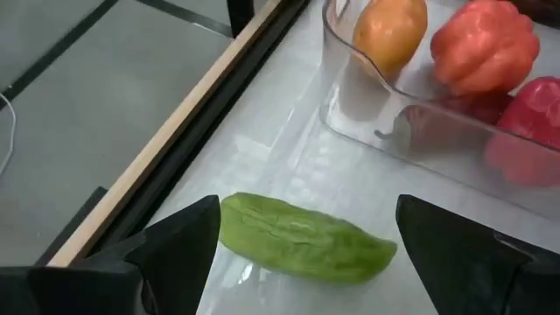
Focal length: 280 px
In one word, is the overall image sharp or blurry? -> Blurry
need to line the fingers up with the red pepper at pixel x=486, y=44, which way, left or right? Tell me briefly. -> Right, I think.
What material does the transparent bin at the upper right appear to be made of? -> Clear plastic
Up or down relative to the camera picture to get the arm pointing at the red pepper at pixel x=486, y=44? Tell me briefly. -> I'd say up.
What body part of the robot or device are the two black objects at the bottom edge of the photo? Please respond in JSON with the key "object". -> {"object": "gripper fingers"}
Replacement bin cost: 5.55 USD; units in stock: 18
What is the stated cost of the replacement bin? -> The stated cost of the replacement bin is 5.55 USD.
